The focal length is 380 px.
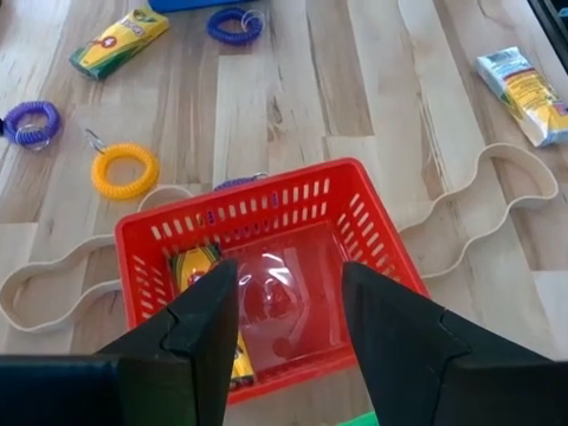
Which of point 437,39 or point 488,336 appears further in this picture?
point 437,39

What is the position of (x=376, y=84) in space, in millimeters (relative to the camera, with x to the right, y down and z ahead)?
(83, -115, 351)

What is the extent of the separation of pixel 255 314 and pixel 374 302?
0.572ft

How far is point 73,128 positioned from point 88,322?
6.83 inches

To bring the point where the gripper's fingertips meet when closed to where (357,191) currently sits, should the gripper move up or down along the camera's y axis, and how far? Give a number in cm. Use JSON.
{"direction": "up", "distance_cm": 3.3}

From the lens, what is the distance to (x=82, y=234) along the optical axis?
0.896 ft

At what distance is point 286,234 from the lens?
0.276m

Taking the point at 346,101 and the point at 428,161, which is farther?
the point at 346,101

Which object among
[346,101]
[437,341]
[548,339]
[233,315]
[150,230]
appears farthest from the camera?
[346,101]

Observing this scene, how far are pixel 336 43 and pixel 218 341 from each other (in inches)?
14.26

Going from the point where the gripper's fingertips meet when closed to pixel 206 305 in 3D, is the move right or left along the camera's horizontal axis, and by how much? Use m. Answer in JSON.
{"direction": "left", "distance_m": 0.017}

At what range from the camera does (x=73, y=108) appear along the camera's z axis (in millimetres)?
330

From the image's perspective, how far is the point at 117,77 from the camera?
1.145 ft

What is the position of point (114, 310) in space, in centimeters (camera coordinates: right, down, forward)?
(-11.4, 6.6, 24.8)

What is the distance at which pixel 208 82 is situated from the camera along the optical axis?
34.9 centimetres

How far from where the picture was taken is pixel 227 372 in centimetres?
8.8

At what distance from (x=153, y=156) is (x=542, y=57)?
36.5 centimetres

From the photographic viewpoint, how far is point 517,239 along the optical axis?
282mm

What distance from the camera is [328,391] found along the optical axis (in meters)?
0.231

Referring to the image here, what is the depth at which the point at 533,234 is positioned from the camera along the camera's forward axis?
0.934 ft

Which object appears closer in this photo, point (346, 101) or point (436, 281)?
point (436, 281)

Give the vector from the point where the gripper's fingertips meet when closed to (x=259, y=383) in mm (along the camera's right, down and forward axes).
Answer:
(-14, 64, 76)

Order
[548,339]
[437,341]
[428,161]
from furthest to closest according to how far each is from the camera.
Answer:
[428,161], [548,339], [437,341]

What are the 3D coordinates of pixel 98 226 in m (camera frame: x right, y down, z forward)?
(-0.139, 0.010, 0.277)

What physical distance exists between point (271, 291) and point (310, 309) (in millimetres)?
28

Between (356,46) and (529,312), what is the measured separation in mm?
269

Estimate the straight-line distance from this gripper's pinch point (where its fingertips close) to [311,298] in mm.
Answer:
151
